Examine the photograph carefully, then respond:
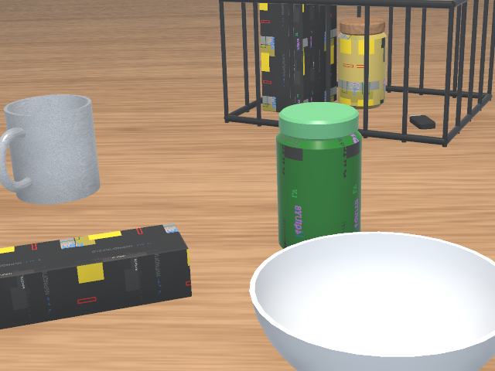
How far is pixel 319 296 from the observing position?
1.683ft

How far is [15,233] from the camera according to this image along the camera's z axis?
2.247 ft

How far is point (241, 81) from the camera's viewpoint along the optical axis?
1.213 m

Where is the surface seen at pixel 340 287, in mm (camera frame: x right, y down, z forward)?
(61, 67, 520)

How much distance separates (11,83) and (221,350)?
889 millimetres

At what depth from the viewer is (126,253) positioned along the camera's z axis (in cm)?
54.7

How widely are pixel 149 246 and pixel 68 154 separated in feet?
0.724

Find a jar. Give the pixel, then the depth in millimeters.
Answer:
(318, 171), 580 millimeters

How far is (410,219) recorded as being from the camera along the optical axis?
2.241 ft

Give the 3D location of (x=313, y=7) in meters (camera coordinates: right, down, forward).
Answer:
(0.083, -0.222, 0.987)

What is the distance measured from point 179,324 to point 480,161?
1.396ft

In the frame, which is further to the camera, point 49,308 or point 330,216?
point 330,216

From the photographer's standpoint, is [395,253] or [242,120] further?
[242,120]

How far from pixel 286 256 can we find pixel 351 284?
5.1 cm

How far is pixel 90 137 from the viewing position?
0.759 m

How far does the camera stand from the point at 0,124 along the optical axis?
3.369ft

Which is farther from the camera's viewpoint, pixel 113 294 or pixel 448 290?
pixel 113 294

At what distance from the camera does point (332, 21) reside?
3.391 ft
